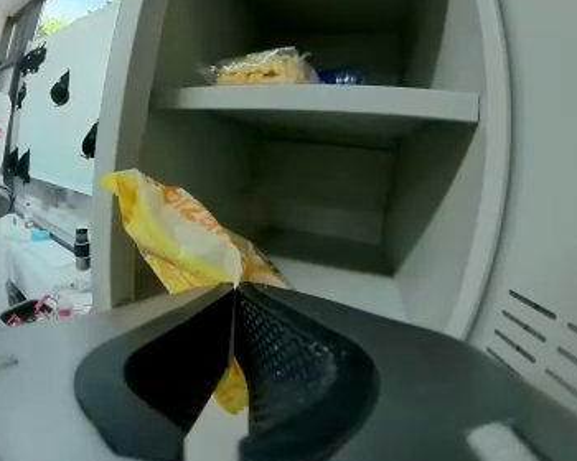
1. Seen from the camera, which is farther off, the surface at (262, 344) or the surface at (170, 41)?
the surface at (170, 41)
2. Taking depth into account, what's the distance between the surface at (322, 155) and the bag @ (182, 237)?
44.6cm
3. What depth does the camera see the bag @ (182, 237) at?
12.0cm
